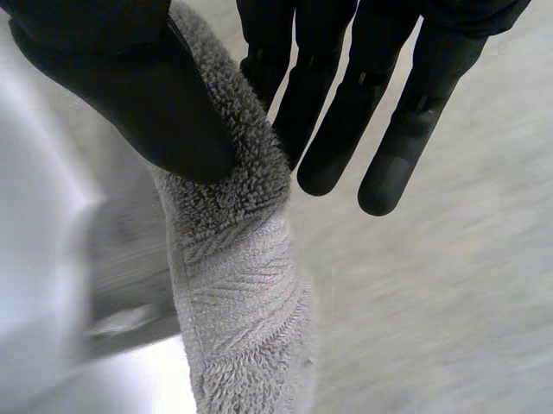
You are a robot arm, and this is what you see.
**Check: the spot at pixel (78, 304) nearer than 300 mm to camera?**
no

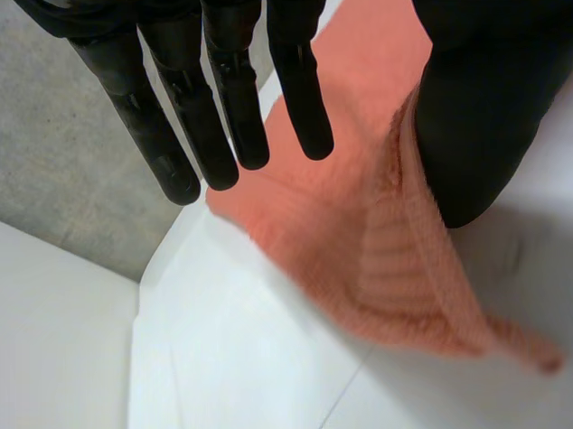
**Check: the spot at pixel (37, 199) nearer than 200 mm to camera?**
no

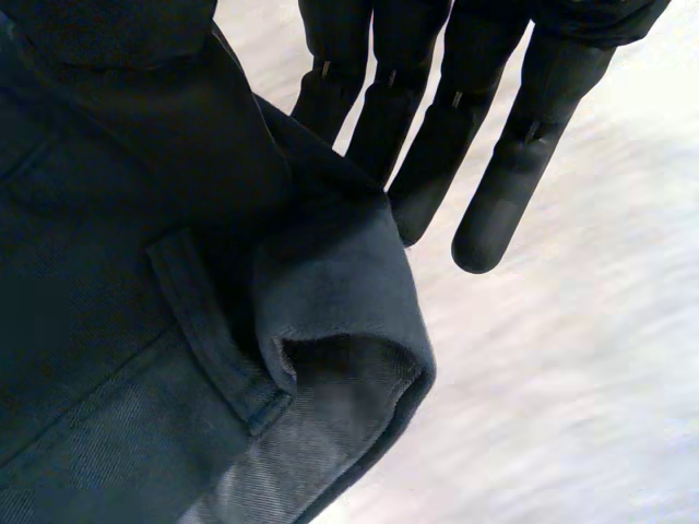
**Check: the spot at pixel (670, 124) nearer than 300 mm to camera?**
no

